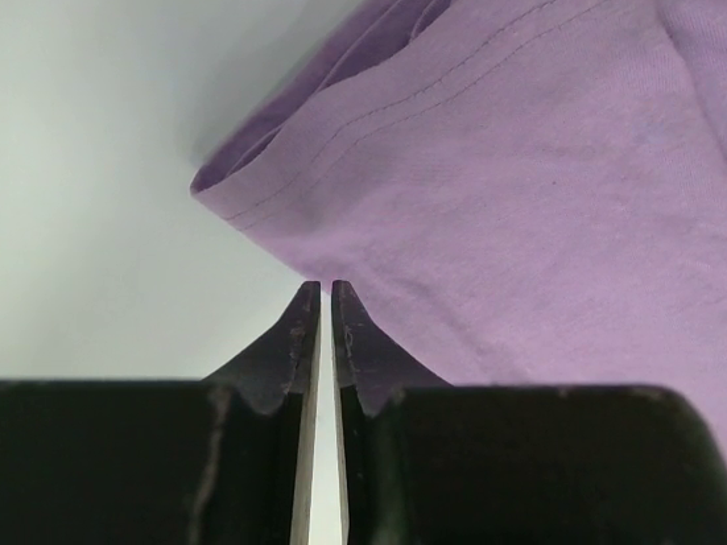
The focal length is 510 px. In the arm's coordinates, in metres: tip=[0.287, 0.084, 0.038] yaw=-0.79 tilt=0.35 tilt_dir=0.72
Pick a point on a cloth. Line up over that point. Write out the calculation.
Cloth: at (508, 152)
Going straight down, the gripper lands at: (316, 254)
Error right in the picture: about 0.058 m
Error up in the picture: about 0.038 m
Picture right, in the arm's axes = (cos(yaw), sin(yaw)) = (cos(-0.79), sin(-0.79)) = (0.704, -0.710)
Picture up, in the arm's axes = (-sin(yaw), cos(yaw)) = (0.710, 0.704)
Move = error right * picture right + error up * picture up = 0.058 * (0.704, -0.710) + 0.038 * (0.710, 0.704) = (0.068, -0.014) m
Target = tip + move = (0.287, 0.084) + (0.068, -0.014) = (0.355, 0.070) m
Length of the move = sqrt(0.068^2 + (-0.014)^2) = 0.069 m
Already lined up (within 0.02 m)? 0.069 >= 0.02, so no
